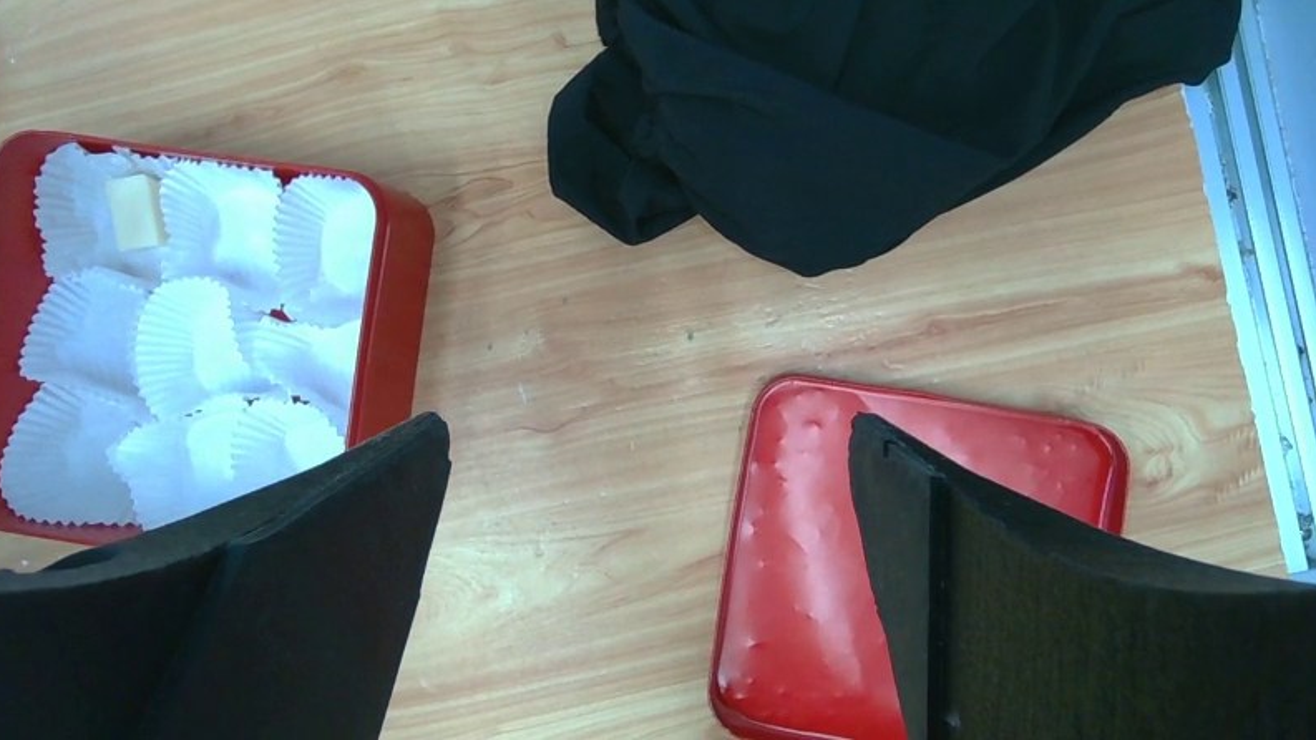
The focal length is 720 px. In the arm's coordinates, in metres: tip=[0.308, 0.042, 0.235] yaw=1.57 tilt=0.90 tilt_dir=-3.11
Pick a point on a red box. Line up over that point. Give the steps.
Red box: pixel (15, 282)
Going straight down, the gripper lands at: (686, 389)
Offset right in the image ≈ -0.320 m
Offset up in the image ≈ 0.053 m
Image right, in the arm's axes = (cos(yaw), sin(yaw)) = (cos(1.57), sin(1.57)) = (0.001, 1.000)
Image up, in the arm's axes = (-sin(yaw), cos(yaw)) = (-1.000, 0.001)
Move = offset right * image right + offset up * image up = -0.320 * (0.001, 1.000) + 0.053 * (-1.000, 0.001) = (-0.053, -0.320) m
New position = tip + move = (0.308, 0.042) + (-0.053, -0.320) = (0.255, -0.278) m
Distance to move = sqrt((-0.053)^2 + (-0.320)^2) = 0.324 m
Lined up before the move (within 0.02 m)? 0.324 >= 0.02, so no
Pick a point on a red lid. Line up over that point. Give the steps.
Red lid: pixel (802, 669)
Going straight down, the gripper lands at: (686, 389)
Offset right in the image ≈ 0.059 m
Offset up in the image ≈ -0.144 m
Image right, in the arm's axes = (cos(yaw), sin(yaw)) = (cos(1.57), sin(1.57)) = (0.001, 1.000)
Image up, in the arm's axes = (-sin(yaw), cos(yaw)) = (-1.000, 0.001)
Move = offset right * image right + offset up * image up = 0.059 * (0.001, 1.000) + (-0.144) * (-1.000, 0.001) = (0.144, 0.059) m
New position = tip + move = (0.308, 0.042) + (0.144, 0.059) = (0.452, 0.101) m
Distance to move = sqrt(0.144^2 + 0.059^2) = 0.156 m
Lined up before the move (within 0.02 m)? 0.156 >= 0.02, so no
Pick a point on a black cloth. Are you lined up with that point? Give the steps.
Black cloth: pixel (825, 85)
Going straight down, the gripper lands at: (686, 389)
Offset right in the image ≈ 0.064 m
Offset up in the image ≈ 0.136 m
Image right, in the arm's axes = (cos(yaw), sin(yaw)) = (cos(1.57), sin(1.57)) = (0.001, 1.000)
Image up, in the arm's axes = (-sin(yaw), cos(yaw)) = (-1.000, 0.001)
Move = offset right * image right + offset up * image up = 0.064 * (0.001, 1.000) + 0.136 * (-1.000, 0.001) = (-0.136, 0.064) m
New position = tip + move = (0.308, 0.042) + (-0.136, 0.064) = (0.172, 0.106) m
Distance to move = sqrt((-0.136)^2 + 0.064^2) = 0.150 m
Lined up (within 0.02 m)? 0.150 >= 0.02, so no
